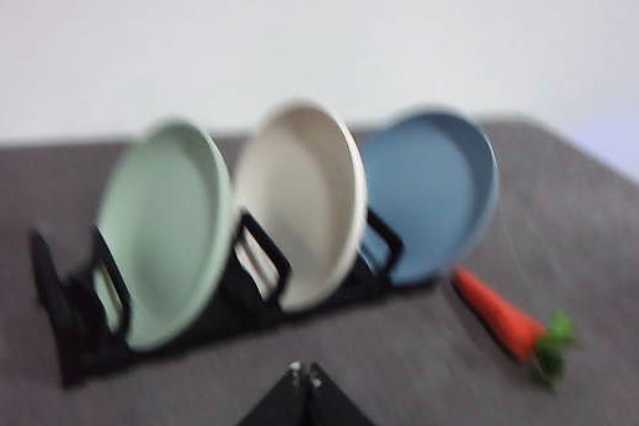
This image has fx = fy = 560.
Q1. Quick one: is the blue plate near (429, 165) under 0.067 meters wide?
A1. Nope.

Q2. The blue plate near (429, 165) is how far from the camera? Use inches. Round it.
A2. 24 inches or so.

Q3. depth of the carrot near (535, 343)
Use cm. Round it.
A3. About 55 centimeters.

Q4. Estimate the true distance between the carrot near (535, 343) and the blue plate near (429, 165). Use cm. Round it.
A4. Roughly 22 centimeters in a straight line.

